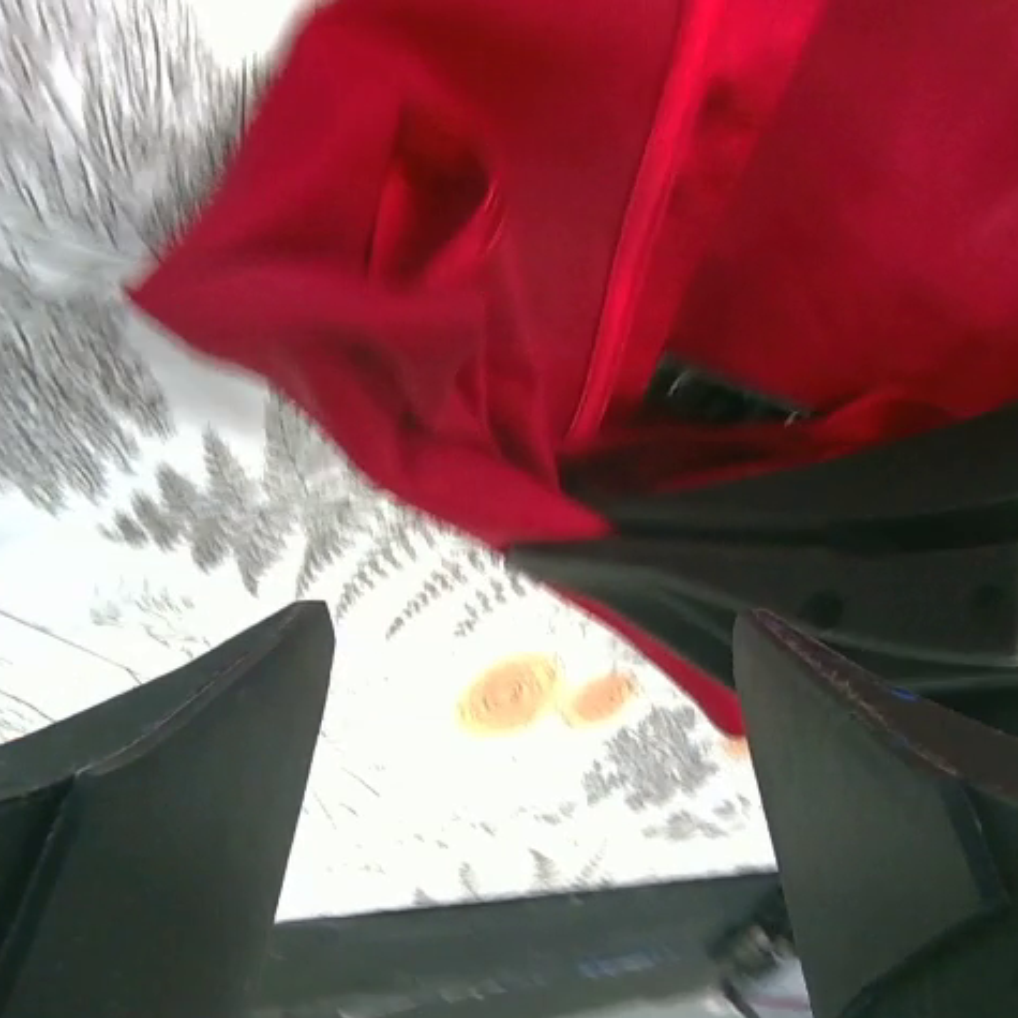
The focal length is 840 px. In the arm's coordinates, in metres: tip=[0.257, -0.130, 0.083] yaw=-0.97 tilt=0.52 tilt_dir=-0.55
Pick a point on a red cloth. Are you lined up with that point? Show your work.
Red cloth: at (489, 202)
Going straight down, the gripper lands at: (446, 509)
Offset right in the picture ≈ 0.019 m
Offset up in the picture ≈ 0.056 m
Picture right, in the arm's axes = (cos(yaw), sin(yaw)) = (cos(-0.97), sin(-0.97)) = (0.565, -0.825)
Picture up, in the arm's axes = (-sin(yaw), cos(yaw)) = (0.825, 0.565)
Move = offset right × picture right + offset up × picture up = 0.019 × (0.565, -0.825) + 0.056 × (0.825, 0.565) = (0.057, 0.016) m
Goal = tip + move = (0.257, -0.130) + (0.057, 0.016) = (0.314, -0.114) m
Distance to move = √(0.057² + 0.016²) = 0.059 m
Lined up (within 0.02 m)? 0.059 ≥ 0.02, so no
